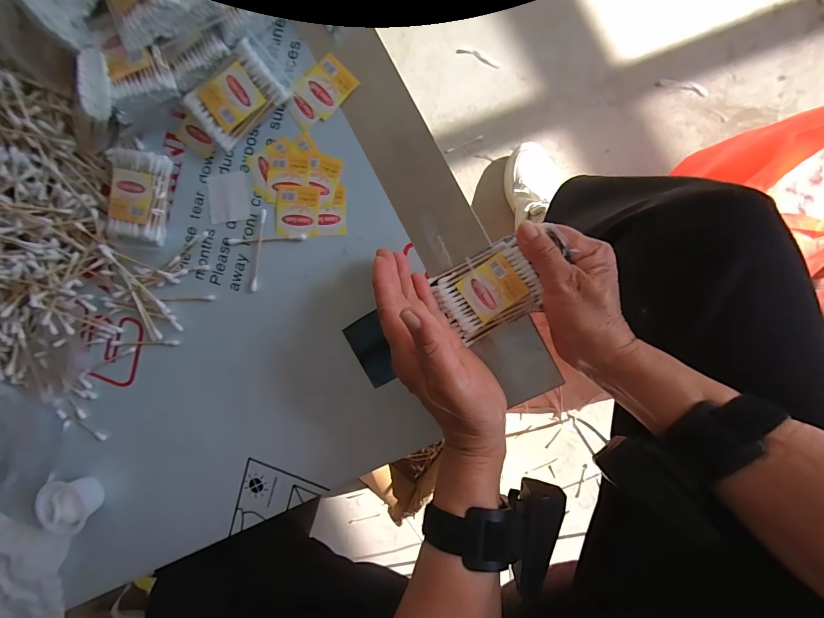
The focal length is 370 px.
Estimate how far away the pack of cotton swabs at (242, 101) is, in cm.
31.3
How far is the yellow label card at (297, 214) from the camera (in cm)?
32.3
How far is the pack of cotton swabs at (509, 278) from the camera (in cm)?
29.3
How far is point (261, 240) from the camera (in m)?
0.327
